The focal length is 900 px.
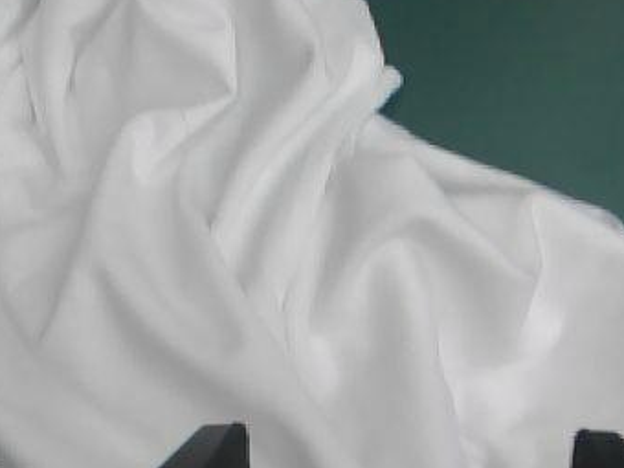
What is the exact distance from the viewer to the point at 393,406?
248 millimetres

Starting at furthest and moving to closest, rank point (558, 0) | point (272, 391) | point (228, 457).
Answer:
point (558, 0) → point (272, 391) → point (228, 457)

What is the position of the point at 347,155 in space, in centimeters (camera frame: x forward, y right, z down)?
(25.2, 1.0, -2.2)

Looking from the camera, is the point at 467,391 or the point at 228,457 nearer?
the point at 228,457

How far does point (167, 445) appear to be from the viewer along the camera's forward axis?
0.252 meters

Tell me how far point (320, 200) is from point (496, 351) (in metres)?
0.073

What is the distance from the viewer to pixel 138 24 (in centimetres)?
28.2

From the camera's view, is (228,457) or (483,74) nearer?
(228,457)

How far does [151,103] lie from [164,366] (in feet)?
0.271

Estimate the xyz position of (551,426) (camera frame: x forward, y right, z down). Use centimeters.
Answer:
(27.8, 7.5, 6.0)

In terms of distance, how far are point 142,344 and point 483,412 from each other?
10.8 cm

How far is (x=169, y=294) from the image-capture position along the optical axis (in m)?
0.246

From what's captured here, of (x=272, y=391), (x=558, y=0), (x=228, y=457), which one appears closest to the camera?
(x=228, y=457)

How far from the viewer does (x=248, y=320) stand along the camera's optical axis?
238mm

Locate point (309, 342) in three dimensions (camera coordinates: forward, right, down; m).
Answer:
(0.252, -0.001, 0.030)

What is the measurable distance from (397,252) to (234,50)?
0.276 feet

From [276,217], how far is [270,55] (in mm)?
54

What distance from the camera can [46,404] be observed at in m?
0.254

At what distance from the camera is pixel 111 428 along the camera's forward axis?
254mm

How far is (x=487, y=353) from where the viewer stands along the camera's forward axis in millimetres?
273

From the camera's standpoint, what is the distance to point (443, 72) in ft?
0.959

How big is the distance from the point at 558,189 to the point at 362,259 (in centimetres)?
8.1
